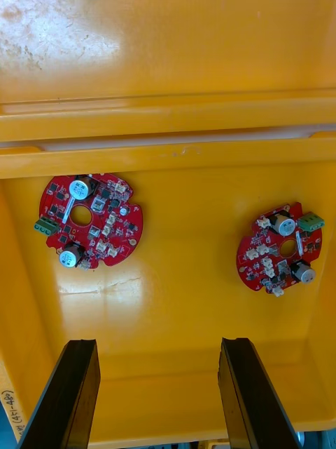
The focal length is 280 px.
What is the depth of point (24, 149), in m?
0.16
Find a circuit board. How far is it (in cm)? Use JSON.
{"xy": [262, 243], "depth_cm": 25.3}
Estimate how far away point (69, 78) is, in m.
0.20
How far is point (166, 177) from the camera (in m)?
0.23
